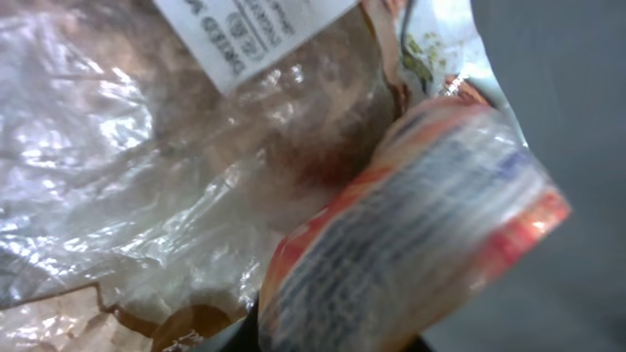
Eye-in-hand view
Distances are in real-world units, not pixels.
**What's the as-the-crow-flies distance from point [584, 44] to point [566, 69]?**
8mm.

**What depth does the camera see point [495, 328] at?
1. 169mm
2. 239mm
3. 119mm**
3. 119mm

**Estimate how far from the lens point [569, 303] is.
1. 58mm
2. 117mm**
2. 117mm

**What's the length of the vector from point [495, 328] to point [550, 60]?
1. 96mm
2. 165mm**
1. 96mm

**Please report the distance between the lens and point [584, 44].
1. 93mm
2. 47mm
3. 66mm**
1. 93mm

**What's the distance from my viewpoint to point [510, 282]?
1. 114mm
2. 52mm**
1. 114mm

**What's the range from the camera to point [550, 60]?
1. 95mm
2. 27mm
3. 50mm
4. 14mm**
1. 95mm

